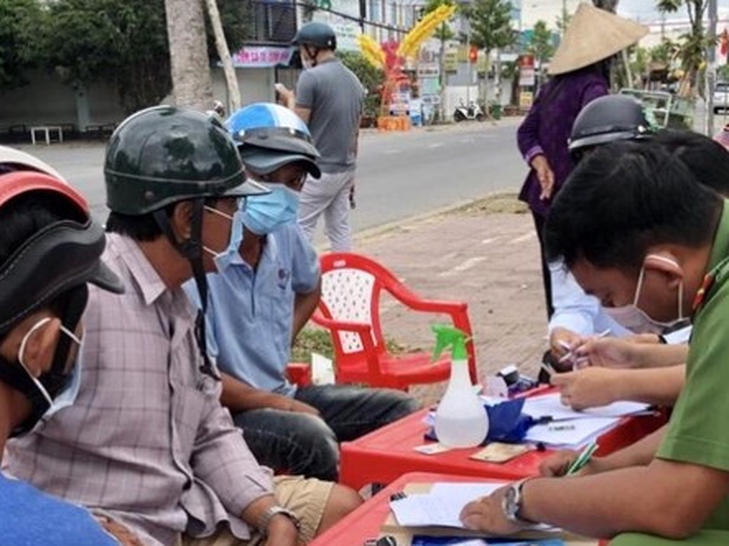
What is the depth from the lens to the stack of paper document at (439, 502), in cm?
252.9
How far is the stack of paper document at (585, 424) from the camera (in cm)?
318.8
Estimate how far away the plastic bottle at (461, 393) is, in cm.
307.0
